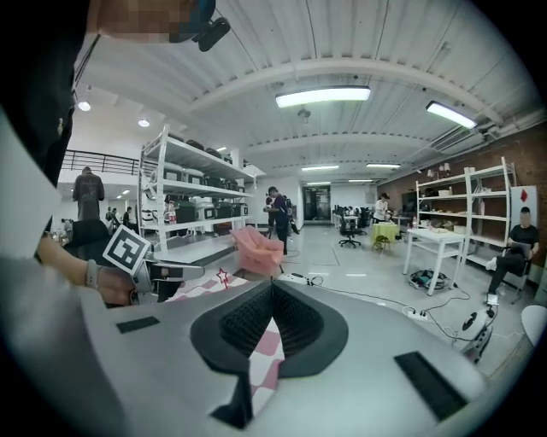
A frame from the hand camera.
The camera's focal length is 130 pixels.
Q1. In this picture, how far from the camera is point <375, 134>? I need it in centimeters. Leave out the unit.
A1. 234

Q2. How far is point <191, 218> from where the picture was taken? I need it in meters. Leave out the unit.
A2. 1.37

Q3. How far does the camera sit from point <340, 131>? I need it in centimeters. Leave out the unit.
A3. 250

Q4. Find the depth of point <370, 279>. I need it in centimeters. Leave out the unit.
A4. 171

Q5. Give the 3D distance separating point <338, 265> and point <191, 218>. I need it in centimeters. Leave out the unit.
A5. 265

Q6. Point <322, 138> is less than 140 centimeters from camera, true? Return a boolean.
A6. False

